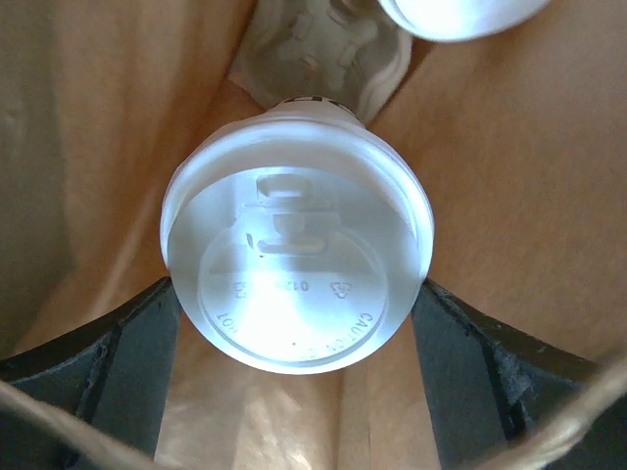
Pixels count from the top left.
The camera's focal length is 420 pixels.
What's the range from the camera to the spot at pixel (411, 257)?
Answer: 117 mm
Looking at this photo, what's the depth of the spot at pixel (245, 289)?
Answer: 125 mm
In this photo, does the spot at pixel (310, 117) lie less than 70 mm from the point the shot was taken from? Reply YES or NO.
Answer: NO
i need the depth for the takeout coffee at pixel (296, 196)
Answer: 110 mm
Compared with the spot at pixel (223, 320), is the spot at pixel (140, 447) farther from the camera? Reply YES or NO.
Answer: NO
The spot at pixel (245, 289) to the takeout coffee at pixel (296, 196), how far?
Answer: 34 mm
